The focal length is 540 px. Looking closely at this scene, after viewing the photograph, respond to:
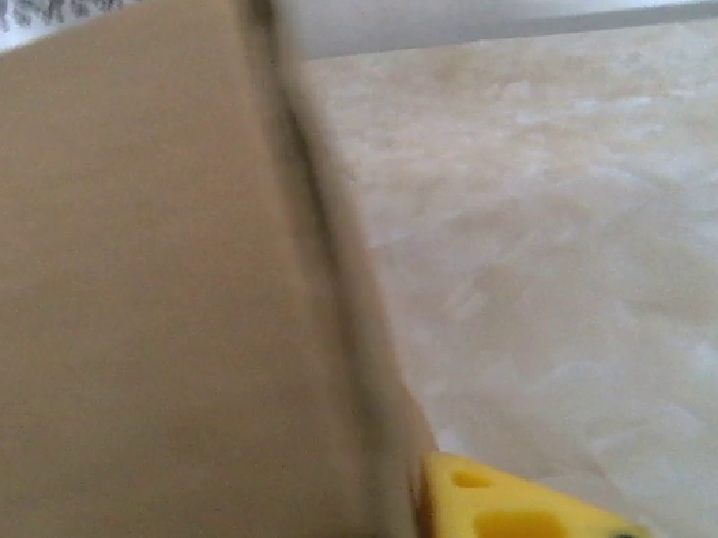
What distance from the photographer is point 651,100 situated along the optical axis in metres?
0.248

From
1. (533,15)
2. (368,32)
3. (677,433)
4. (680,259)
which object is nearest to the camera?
(677,433)

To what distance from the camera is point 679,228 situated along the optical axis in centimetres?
19.7

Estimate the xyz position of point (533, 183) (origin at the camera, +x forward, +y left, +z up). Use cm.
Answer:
(23.3, -7.7, 3.8)

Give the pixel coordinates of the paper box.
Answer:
(124,288)

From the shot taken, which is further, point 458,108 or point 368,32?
point 368,32

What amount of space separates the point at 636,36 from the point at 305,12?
211 mm

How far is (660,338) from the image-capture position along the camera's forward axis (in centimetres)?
17.2

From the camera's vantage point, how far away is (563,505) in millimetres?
70

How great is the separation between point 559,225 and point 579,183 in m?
0.026

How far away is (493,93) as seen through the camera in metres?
0.283

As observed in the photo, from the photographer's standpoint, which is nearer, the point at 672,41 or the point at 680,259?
the point at 680,259

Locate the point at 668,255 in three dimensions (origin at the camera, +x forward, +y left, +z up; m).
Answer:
(0.191, -0.114, 0.005)

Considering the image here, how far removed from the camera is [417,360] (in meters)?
0.191

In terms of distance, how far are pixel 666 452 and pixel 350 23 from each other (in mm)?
322

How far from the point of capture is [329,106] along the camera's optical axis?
0.317 meters

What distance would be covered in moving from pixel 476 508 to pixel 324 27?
363 millimetres

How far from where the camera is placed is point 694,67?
256mm
